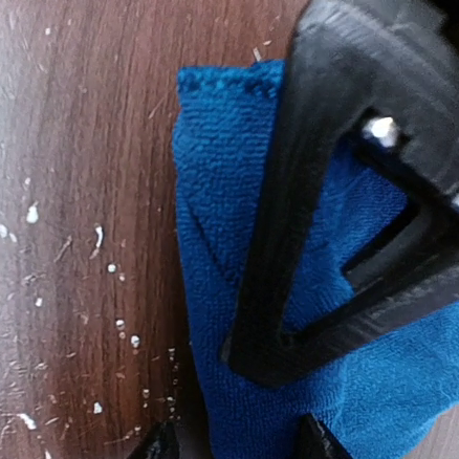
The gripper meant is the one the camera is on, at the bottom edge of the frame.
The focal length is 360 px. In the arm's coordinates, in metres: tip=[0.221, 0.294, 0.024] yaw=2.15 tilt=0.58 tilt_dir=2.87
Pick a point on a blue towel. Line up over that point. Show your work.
Blue towel: at (378, 397)
Spot straight below the gripper: (239, 439)
Gap right in the image: about 0.058 m
Gap up in the image: about -0.003 m
Image right, in the arm's axes = (cos(yaw), sin(yaw)) = (cos(2.15), sin(2.15)) = (-0.547, 0.837)
Image up, in the arm's axes = (-sin(yaw), cos(yaw)) = (-0.837, -0.547)
Move = gap right * image right + gap up * image up = 0.058 * (-0.547, 0.837) + (-0.003) * (-0.837, -0.547) = (-0.029, 0.050) m
New position = tip + move = (0.221, 0.294) + (-0.029, 0.050) = (0.192, 0.344) m
Distance to move = sqrt((-0.029)^2 + 0.050^2) = 0.058 m
Lined up before moving (within 0.02 m)? 0.058 >= 0.02, so no
